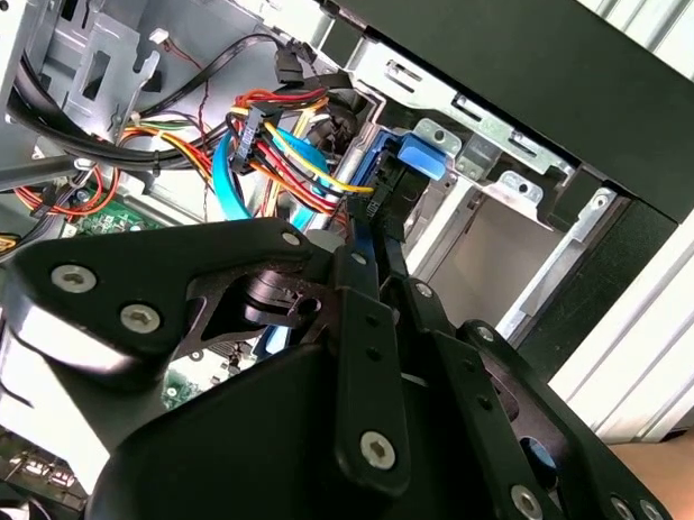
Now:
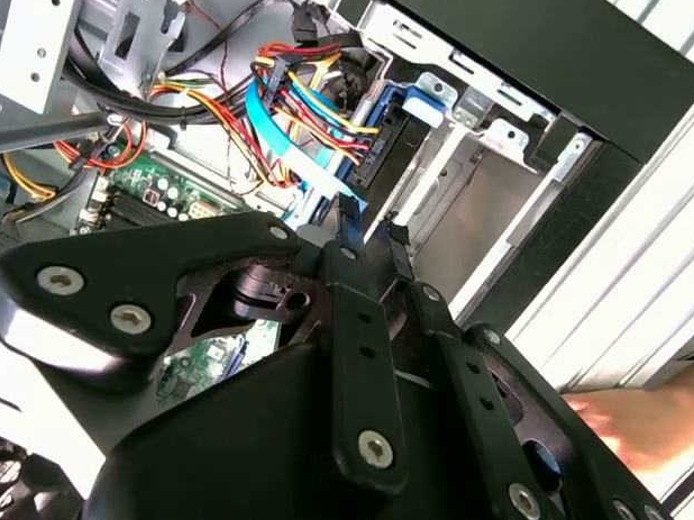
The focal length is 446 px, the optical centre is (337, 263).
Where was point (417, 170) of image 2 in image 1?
[415, 225]
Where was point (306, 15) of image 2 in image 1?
[290, 54]
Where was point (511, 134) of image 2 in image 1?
[523, 187]
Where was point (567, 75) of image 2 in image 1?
[589, 123]
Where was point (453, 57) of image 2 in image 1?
[456, 102]
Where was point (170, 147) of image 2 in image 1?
[145, 192]
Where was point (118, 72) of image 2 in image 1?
[85, 113]
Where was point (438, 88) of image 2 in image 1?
[439, 136]
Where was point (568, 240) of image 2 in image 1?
[593, 310]
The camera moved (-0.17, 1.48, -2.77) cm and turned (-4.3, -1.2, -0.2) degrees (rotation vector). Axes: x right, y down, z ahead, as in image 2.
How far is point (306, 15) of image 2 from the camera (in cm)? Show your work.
Same point in image 1: (290, 54)
Lens distortion: small
Without the rotation = (290, 54) rotated by (4.3, 1.2, 0.2) degrees = (299, 12)
Parallax in x = 299 - 306 = -7 px, too small to triangulate
Depth by eye ≈ 26.1 cm
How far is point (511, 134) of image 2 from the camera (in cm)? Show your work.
Same point in image 1: (523, 187)
Lens distortion: small
Without the rotation = (523, 187) rotated by (4.3, 1.2, 0.2) degrees = (537, 152)
Parallax in x = 537 - 511 = 26 px
Pixels from centre = 537 - 337 = 200 px
Depth = (focal length * move right - pixels from centre * move ahead) / parallax = (446 * (-0.17) - 200 * (-2.77)) / 26 = (-75.82 - (-554)) / 26 = 478.18 / 26 = 18.4 cm
